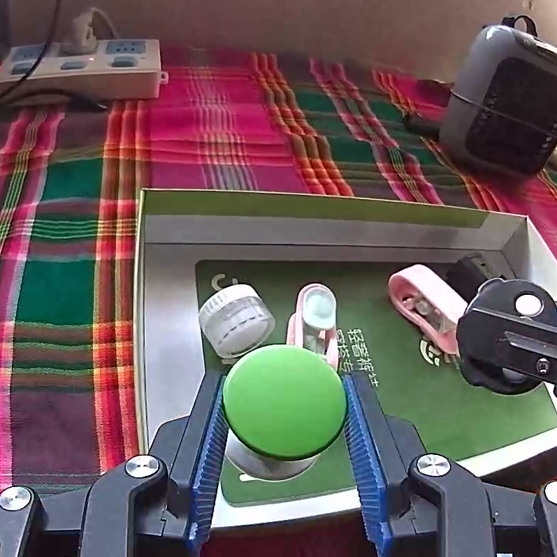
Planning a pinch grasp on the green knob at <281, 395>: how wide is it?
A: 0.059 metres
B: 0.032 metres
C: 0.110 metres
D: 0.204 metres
B
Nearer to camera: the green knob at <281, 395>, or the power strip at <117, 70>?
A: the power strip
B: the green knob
B
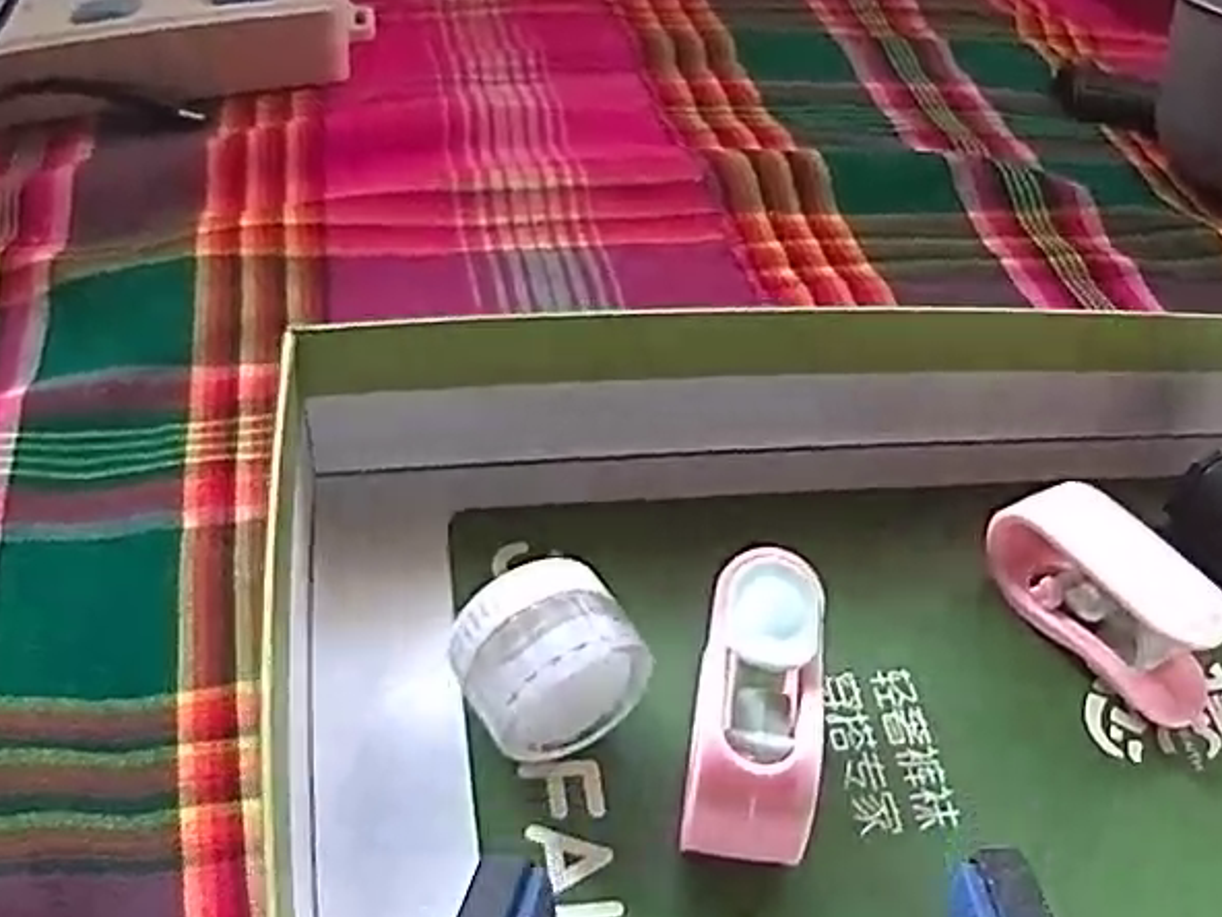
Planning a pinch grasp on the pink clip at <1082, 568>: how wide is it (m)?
0.026 metres
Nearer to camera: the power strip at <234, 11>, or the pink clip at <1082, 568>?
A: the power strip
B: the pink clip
B
